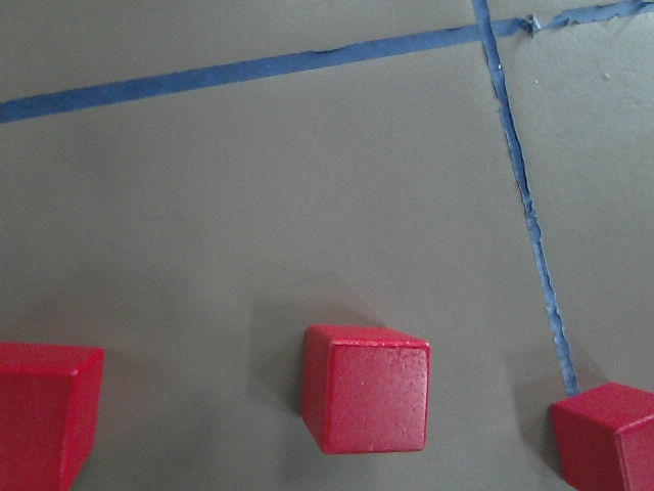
### Find the depth of the surface at x=478, y=450.
27.7cm

### Find the depth of the surface at x=465, y=416.
27.6cm

### Find the depth of the surface at x=410, y=185.
27.2cm

